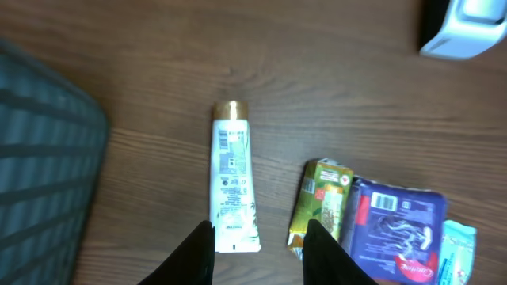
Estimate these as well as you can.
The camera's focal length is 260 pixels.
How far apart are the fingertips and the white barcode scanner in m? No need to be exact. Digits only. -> 0.44
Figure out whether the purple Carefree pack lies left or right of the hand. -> right
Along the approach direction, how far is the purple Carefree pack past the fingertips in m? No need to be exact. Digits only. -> 0.19
